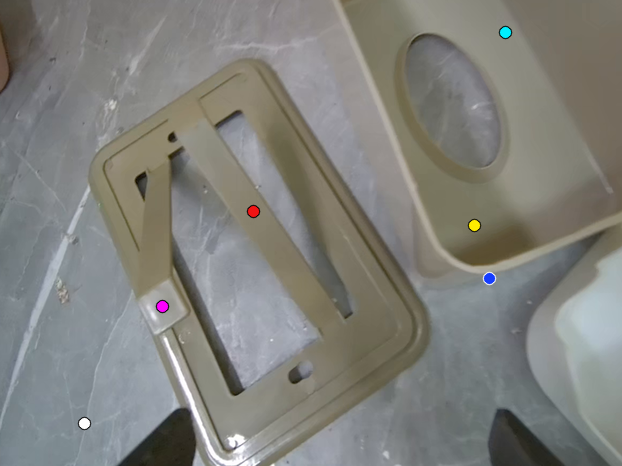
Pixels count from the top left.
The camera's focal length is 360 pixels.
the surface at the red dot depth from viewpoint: 8.1 inches
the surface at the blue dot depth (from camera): 6.9 inches
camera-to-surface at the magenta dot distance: 7.9 inches
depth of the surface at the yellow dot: 7.2 inches
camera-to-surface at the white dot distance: 7.7 inches
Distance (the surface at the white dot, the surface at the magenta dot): 2.6 inches
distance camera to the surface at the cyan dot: 8.0 inches
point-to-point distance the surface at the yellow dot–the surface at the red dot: 4.7 inches
